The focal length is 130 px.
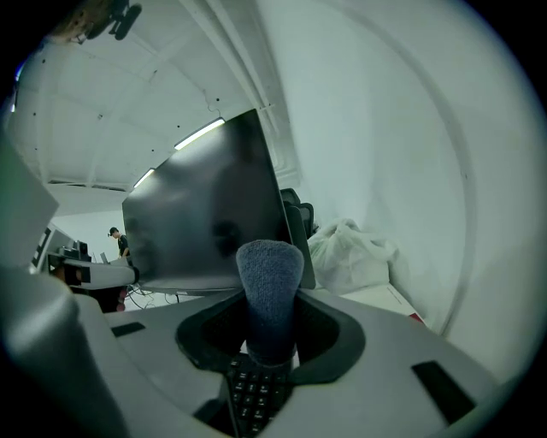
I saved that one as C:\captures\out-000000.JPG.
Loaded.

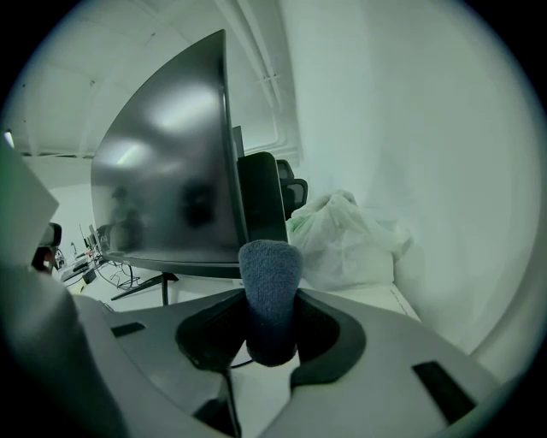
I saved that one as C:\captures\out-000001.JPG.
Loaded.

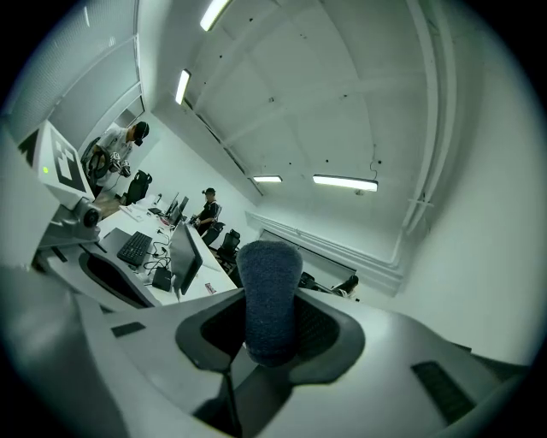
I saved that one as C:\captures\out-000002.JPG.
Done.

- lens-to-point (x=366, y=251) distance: 239.7 cm.
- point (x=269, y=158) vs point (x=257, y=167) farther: Point (x=257, y=167).
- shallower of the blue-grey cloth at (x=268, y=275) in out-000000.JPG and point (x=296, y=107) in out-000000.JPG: The blue-grey cloth at (x=268, y=275) in out-000000.JPG.
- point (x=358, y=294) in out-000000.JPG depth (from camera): 26.3 cm.
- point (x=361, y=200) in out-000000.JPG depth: 43.3 cm.
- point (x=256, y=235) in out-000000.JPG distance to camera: 21.9 cm.
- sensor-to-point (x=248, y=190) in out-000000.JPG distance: 21.6 cm.
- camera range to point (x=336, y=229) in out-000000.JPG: 37.8 cm.
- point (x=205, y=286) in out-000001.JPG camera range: 27.5 cm.
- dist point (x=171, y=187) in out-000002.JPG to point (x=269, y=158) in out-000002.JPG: 309.7 cm.
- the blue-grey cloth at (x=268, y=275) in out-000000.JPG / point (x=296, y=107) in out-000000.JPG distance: 173.2 cm.
